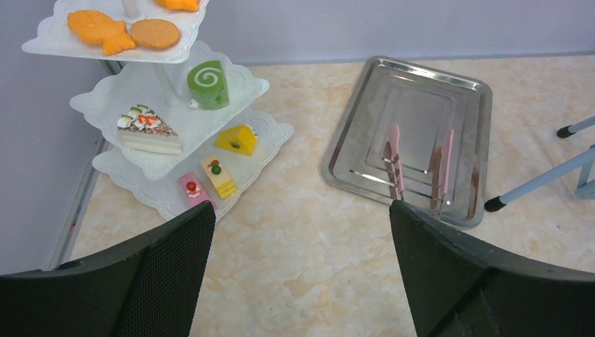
**Question:** Between saying the steel tray at 410,95 is on the photo's right and saying it is on the photo's left, which is the mistake, the first or the second?
**Answer:** the second

**Question:** Suppose the image is mirrored so that its left and right trade places. Is the green swirl roll then on the left or right side?
**Answer:** right

